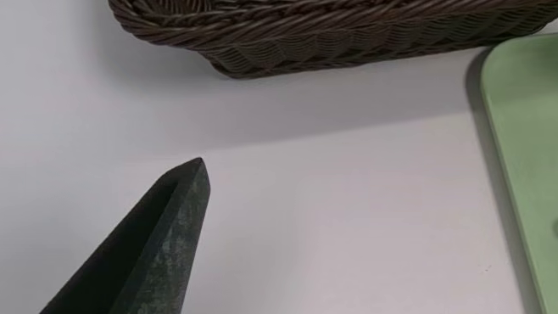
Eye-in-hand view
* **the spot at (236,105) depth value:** 15.0 inches
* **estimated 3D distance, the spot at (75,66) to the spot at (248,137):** 5.4 inches
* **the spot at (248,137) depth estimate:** 14.5 inches
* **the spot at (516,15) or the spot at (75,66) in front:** the spot at (516,15)
